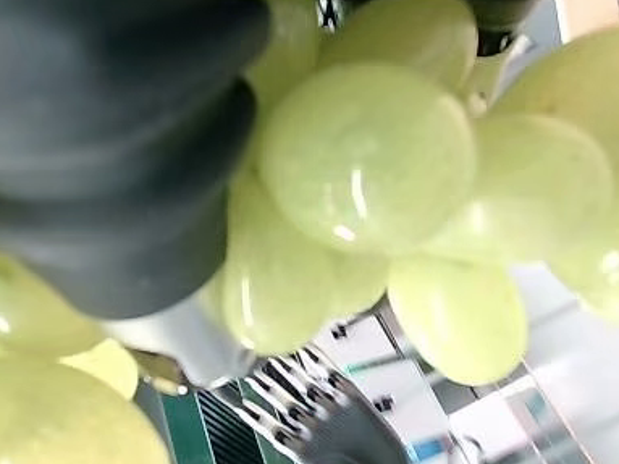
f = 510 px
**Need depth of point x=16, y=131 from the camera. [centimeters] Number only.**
4.7

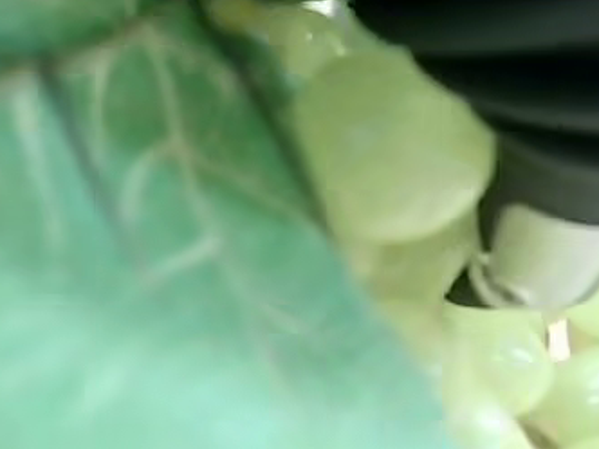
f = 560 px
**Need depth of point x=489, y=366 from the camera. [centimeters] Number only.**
11.9

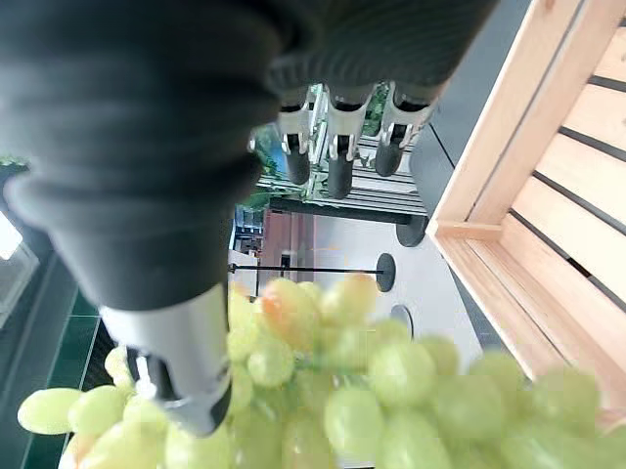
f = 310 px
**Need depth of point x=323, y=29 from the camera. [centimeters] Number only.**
6.2

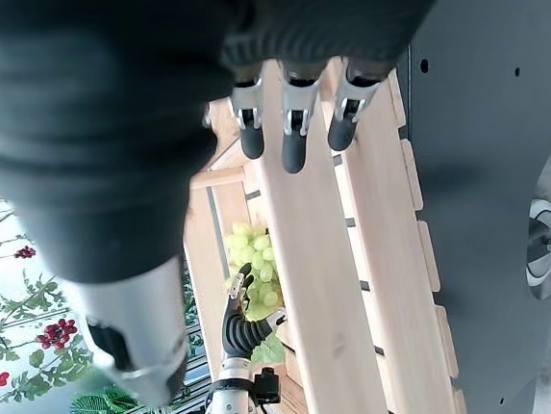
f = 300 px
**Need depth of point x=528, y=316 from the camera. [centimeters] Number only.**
44.3

